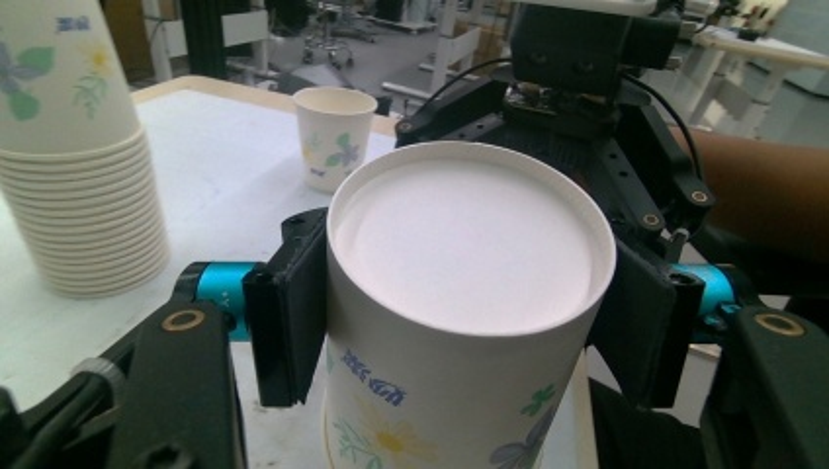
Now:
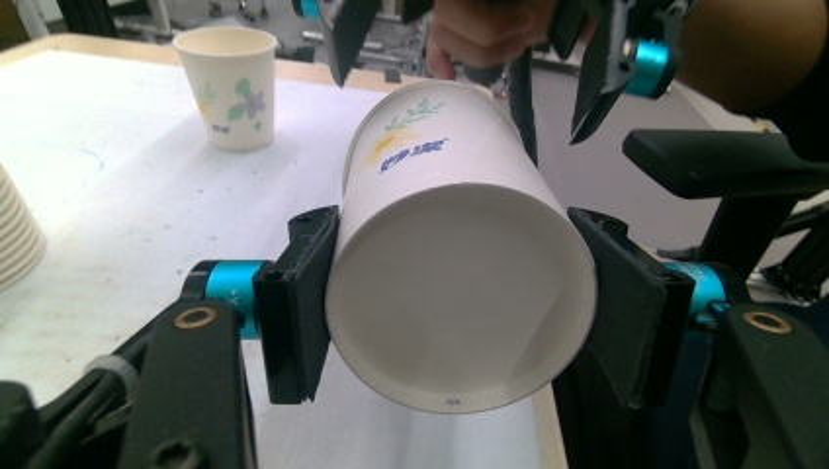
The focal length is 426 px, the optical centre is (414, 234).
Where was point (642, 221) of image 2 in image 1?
hidden
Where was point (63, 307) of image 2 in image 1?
hidden
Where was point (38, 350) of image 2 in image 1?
hidden
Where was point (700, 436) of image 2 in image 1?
on the gripper
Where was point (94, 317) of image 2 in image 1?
hidden
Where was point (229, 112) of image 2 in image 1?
[328, 159]
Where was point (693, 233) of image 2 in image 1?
hidden
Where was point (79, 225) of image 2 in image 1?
[195, 241]
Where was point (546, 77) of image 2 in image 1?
hidden
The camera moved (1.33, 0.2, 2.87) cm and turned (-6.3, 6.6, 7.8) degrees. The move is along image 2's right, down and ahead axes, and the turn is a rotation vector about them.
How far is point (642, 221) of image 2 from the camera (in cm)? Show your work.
Match in image 1: hidden, so can't triangulate
Depth ≈ 134.6 cm
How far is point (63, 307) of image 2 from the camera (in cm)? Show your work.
Match in image 1: hidden, so can't triangulate
Depth ≈ 21.7 cm
